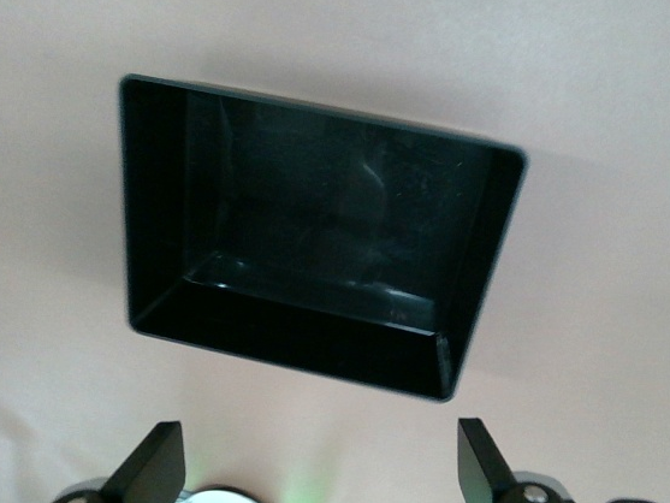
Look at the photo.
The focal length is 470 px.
1. What's the 3D distance point (343, 441) to the box at pixel (319, 231)? Measure in inches.
11.3 inches
2. Tell me which of point (343, 441) and point (657, 271) sits nearer to the lens.
point (657, 271)
3. At what distance from the camera does point (282, 364) appear? Measure in inches.
17.8 inches
4. How far from point (657, 271) is point (509, 301)? Measure in inches.
5.7 inches
5. Is the box at pixel (319, 231) less than 40 inches away from where the picture was taken? Answer yes or no.
yes
6. farther from camera: point (509, 301) or point (383, 18)?
point (509, 301)
